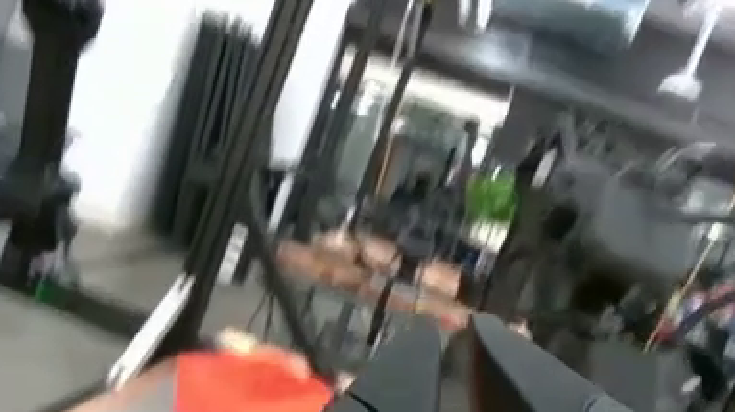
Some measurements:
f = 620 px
camera-nearest of the point at 501,98 and the point at 119,330	point at 119,330
the point at 213,50 depth value (centimeters)	443
d(the point at 119,330, the point at 213,50) (centimeters)	388
camera depth of the point at 657,60 (centimeters)	421
the point at 394,273 distance to camera (centimeters)	184
Euclidean distance the point at 394,273 to the point at 645,223 (centimeters)	153
